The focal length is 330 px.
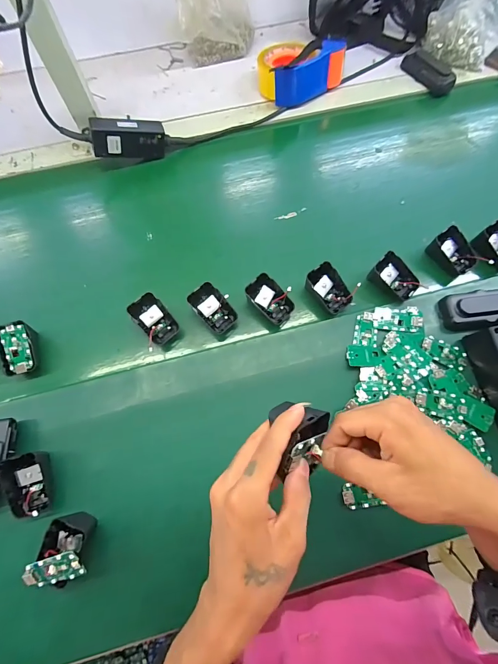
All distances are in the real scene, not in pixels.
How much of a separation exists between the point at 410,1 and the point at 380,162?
406mm

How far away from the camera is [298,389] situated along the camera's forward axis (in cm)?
43.8

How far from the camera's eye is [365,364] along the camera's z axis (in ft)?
1.427

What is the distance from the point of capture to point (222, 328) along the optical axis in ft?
1.514

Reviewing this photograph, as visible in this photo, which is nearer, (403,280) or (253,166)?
(403,280)

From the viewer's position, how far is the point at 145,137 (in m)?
0.545

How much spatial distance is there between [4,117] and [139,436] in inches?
26.81

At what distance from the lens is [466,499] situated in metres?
0.212

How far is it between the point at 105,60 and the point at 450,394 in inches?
35.75

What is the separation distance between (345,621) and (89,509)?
307 millimetres

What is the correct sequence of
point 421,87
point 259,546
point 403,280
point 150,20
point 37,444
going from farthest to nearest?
point 150,20 > point 421,87 > point 403,280 > point 37,444 > point 259,546

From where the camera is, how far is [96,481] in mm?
399

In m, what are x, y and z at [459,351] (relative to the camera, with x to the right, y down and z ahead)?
(0.289, 0.027, 0.449)

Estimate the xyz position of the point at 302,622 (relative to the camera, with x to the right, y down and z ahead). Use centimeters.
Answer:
(5.7, 31.1, 35.1)

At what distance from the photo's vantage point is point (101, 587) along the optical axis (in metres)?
0.365

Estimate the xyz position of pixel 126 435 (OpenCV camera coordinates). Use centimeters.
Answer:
(-15.5, 13.2, 41.5)

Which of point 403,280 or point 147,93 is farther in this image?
point 147,93

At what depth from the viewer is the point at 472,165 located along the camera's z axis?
61.1 centimetres

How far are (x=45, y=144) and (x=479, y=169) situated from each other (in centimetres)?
82.0

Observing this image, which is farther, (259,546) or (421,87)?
(421,87)

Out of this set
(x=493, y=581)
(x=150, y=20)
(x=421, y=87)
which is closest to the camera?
(x=493, y=581)

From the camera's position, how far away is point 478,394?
1.410 feet

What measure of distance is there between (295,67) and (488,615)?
753 millimetres
